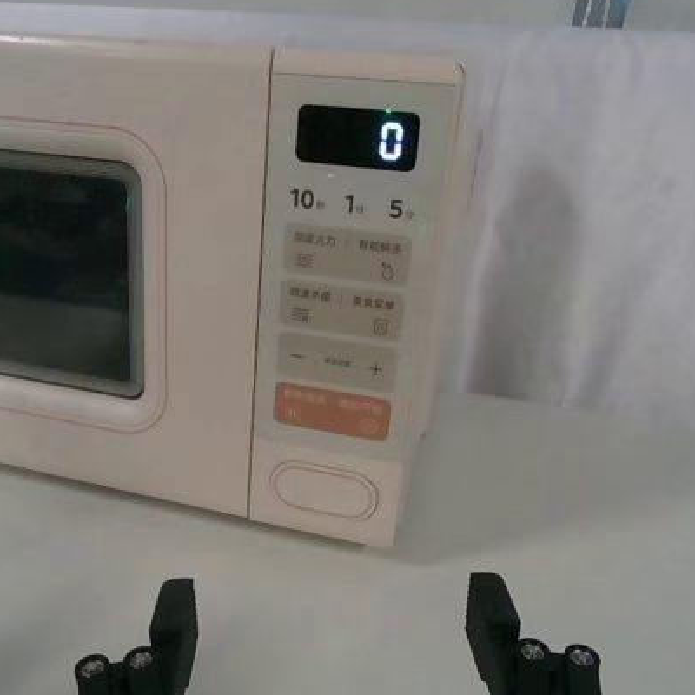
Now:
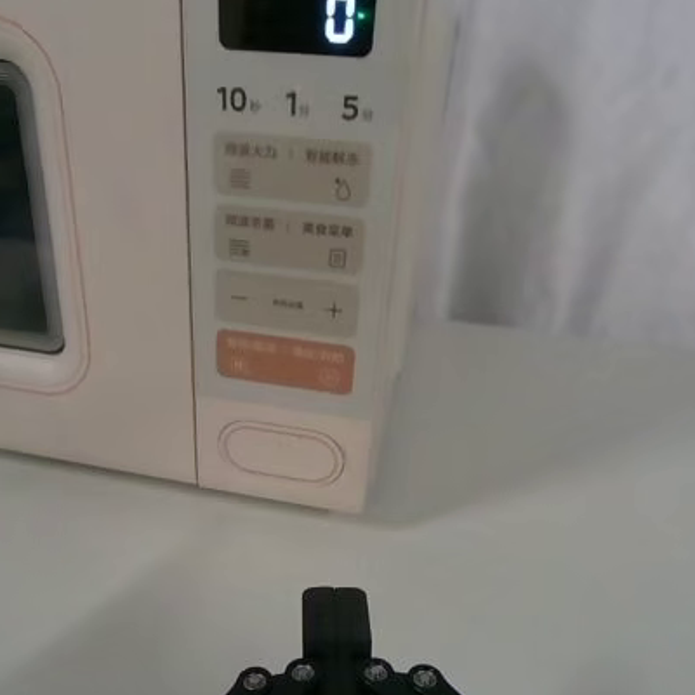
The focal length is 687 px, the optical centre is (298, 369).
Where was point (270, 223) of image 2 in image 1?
[326, 295]
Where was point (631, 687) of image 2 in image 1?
out of view
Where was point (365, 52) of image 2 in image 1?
[410, 168]
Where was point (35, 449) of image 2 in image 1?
[107, 482]
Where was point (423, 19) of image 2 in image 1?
[454, 145]
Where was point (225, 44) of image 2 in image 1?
[299, 157]
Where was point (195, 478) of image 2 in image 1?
[246, 512]
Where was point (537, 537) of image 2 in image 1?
[546, 579]
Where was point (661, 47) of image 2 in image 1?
[658, 161]
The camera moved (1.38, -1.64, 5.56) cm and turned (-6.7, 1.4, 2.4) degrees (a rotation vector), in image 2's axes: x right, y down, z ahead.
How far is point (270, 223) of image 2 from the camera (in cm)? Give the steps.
In image 1: (326, 295)
Lens distortion: small
Without the rotation = (326, 295) rotated by (6.7, -1.4, -2.4) degrees = (305, 212)
Disparity in x = 305 − 270 = 35 px
Pixels from centre = 305 − 298 = 7 px
Depth = (focal length × move right − pixels from centre × move ahead) / disparity = (687 × 1.38 − 7 × 5.56) / 35 = (948.06 − 38.92) / 35 = 909.14 / 35 = 26.0 cm
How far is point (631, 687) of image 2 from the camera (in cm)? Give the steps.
In image 1: out of view, so can't triangulate
Depth by eye ≈ 25.9 cm
